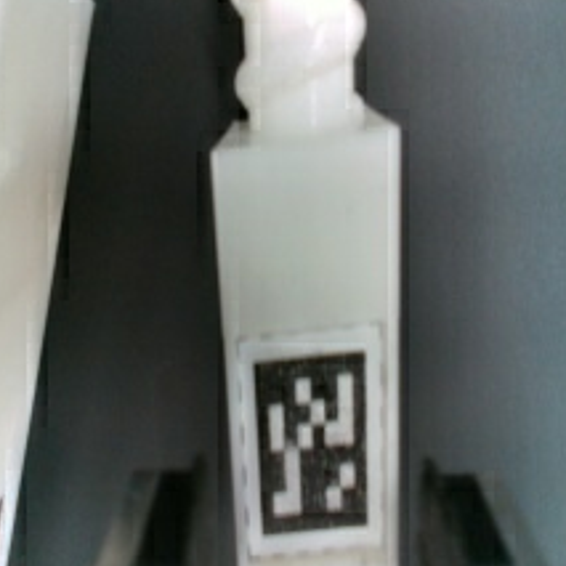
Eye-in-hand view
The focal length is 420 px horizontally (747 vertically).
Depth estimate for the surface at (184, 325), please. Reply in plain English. In this image, the depth of the surface at (184, 325) is roughly 4.3 in.
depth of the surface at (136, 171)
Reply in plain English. Measured from the camera, the surface at (136, 171) is 4.1 in away.
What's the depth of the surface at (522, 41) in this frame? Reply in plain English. From the look of it, the surface at (522, 41) is 3.9 in from the camera.
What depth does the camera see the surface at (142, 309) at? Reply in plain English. The surface at (142, 309) appears at a camera distance of 4.3 in.
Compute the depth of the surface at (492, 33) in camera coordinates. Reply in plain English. Measured from the camera, the surface at (492, 33) is 3.9 in away.
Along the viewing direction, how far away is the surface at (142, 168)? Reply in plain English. The z-distance from the camera to the surface at (142, 168) is 4.1 in.
